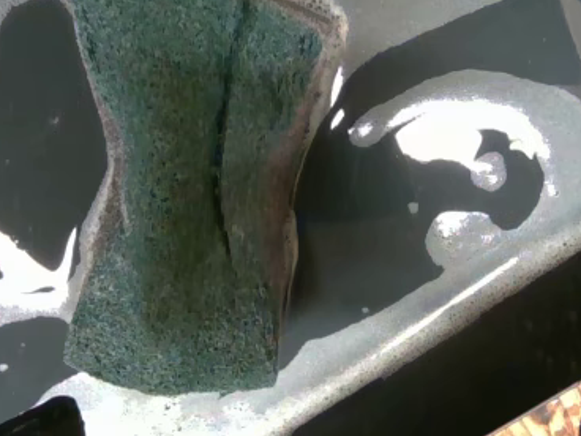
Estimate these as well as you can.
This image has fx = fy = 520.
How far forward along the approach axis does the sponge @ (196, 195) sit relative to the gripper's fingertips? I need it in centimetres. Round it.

3 centimetres

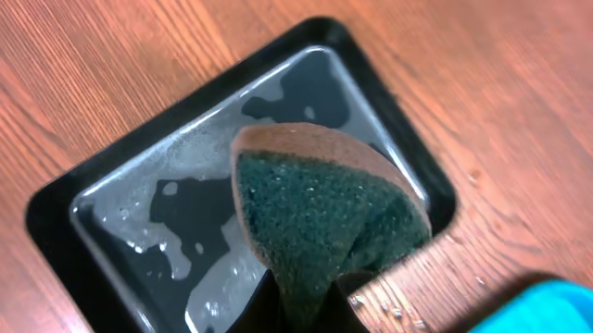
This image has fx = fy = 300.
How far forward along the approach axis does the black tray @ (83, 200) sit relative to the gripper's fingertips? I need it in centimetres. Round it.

14 centimetres

